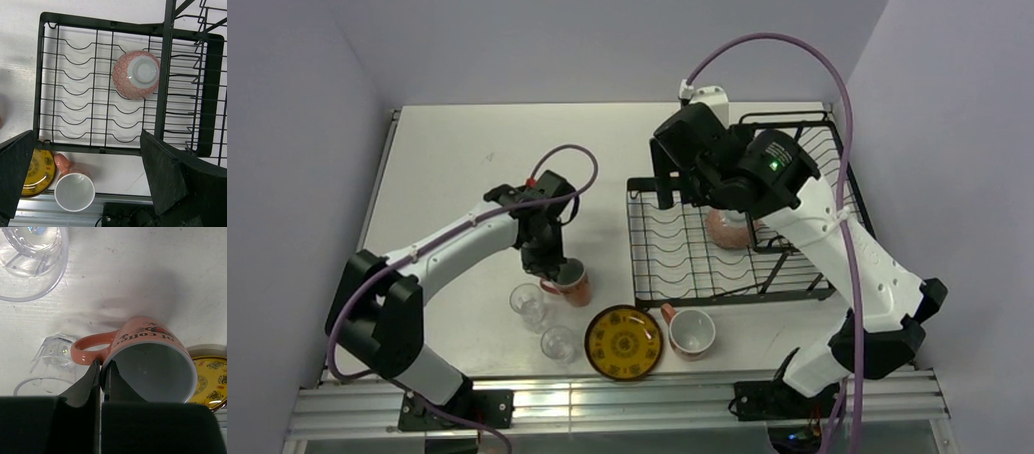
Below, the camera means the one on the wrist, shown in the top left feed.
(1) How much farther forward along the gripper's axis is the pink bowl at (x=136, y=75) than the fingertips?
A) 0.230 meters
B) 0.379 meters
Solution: A
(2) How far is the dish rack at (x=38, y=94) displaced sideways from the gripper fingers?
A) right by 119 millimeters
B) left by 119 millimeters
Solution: B
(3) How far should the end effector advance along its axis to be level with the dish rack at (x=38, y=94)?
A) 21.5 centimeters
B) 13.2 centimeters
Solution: A
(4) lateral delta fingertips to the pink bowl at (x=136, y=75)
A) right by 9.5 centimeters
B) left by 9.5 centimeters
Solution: A
